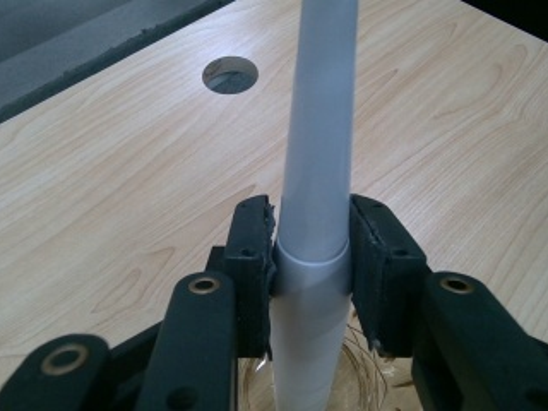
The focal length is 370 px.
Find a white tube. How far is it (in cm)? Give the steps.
Position in the image: (309, 303)
Edge pixels: (282, 203), (349, 207)
Size in pixels = sqrt((349 - 282)^2 + (207 - 203)^2) = 67 px
True size: about 1.6 cm
Distance = focal length * true size / size in pixels = 370 * 1.6 / 67 = 8.8 cm
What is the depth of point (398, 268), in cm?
7.5
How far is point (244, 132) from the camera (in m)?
0.296
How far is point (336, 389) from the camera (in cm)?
19.9
